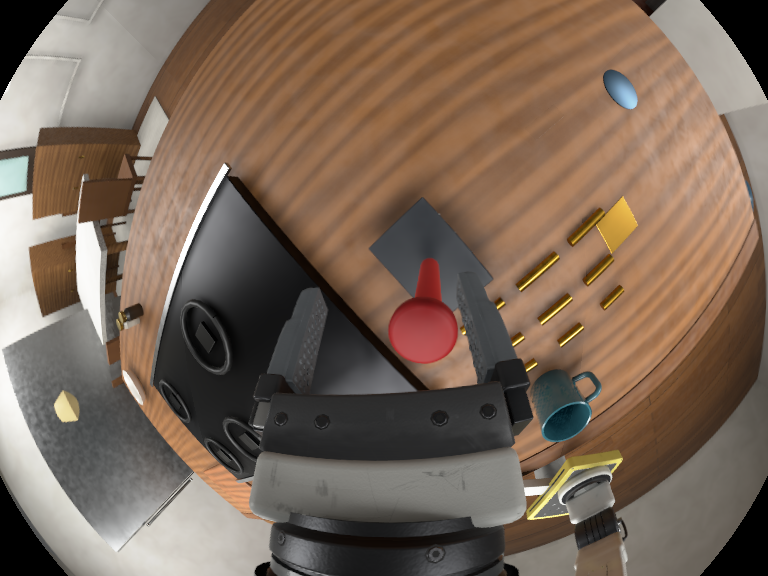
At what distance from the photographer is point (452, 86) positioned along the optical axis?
29.6cm

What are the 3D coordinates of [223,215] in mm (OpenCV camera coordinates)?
(-305, -138, 411)

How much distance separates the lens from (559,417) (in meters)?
0.347

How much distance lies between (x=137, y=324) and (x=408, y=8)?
1.317 m

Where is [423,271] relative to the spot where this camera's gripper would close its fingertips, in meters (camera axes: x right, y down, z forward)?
(0.036, -0.018, 0.121)

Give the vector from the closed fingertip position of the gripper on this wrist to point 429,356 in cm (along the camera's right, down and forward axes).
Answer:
(2.5, 3.9, 1.9)

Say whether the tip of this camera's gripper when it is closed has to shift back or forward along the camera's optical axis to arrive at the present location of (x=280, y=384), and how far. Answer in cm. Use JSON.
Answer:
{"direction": "back", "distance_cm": 4.7}

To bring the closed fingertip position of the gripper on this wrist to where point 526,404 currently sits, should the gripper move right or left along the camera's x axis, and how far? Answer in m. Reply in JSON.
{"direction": "right", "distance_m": 0.042}

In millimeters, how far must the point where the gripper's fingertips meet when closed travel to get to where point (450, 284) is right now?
215

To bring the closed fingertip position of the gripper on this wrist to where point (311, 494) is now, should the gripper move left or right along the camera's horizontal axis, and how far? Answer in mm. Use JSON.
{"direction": "left", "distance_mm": 20}

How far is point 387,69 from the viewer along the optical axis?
12.12 inches

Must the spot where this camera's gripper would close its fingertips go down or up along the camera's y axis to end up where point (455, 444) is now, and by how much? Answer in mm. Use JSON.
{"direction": "down", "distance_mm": 36}

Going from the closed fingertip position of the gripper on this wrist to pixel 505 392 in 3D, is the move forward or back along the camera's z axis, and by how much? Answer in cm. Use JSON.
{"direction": "back", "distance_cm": 5.9}

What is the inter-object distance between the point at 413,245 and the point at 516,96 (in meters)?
0.289

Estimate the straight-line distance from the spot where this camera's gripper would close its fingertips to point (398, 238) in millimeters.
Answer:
209

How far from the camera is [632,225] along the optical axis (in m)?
0.275

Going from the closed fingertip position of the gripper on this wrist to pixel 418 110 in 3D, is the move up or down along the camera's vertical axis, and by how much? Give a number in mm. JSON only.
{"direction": "up", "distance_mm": 268}

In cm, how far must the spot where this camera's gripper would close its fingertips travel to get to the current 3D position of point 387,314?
29.3

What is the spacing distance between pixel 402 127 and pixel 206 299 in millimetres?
522

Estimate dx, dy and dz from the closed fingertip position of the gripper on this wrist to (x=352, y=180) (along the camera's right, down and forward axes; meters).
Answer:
(-0.051, -0.169, 0.244)
